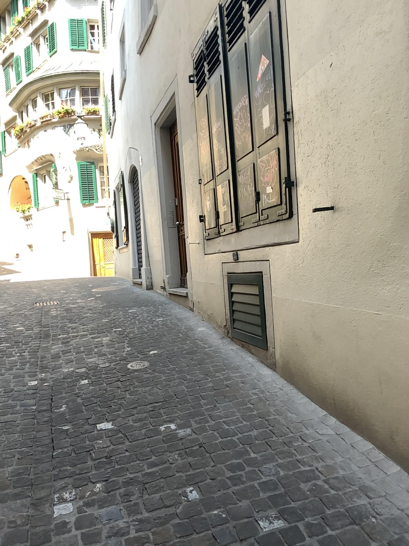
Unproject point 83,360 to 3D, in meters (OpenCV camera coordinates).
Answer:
(-1.11, 0.81, 4.14)

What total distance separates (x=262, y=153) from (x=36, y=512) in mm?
2688

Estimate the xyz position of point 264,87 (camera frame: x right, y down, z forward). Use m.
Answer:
(0.43, -1.34, 3.31)

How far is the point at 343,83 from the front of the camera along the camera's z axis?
235cm

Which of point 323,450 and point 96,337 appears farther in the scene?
point 96,337

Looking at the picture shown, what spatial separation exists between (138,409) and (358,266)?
1701 mm

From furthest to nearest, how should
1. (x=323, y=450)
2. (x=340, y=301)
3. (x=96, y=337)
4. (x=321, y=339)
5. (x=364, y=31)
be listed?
(x=96, y=337) > (x=321, y=339) > (x=340, y=301) > (x=323, y=450) > (x=364, y=31)

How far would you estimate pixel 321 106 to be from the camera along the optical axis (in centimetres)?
256

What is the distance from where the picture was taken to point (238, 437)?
8.49 feet

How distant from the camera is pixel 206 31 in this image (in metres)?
4.61

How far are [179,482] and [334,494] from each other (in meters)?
0.73

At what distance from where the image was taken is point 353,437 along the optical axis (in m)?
2.51

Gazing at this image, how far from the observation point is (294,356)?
10.5ft

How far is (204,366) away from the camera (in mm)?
3781

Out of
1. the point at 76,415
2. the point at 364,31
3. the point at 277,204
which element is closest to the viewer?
the point at 364,31

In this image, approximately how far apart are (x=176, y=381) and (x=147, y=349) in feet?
3.07

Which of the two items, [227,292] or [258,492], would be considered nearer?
[258,492]

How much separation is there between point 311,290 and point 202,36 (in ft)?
10.6

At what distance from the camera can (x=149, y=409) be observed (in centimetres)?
303

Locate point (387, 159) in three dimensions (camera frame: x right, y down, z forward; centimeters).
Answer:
(83, -51, 207)

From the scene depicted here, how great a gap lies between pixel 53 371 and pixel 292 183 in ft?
8.26

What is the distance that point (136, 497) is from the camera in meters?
2.13

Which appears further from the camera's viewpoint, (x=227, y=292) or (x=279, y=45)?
(x=227, y=292)
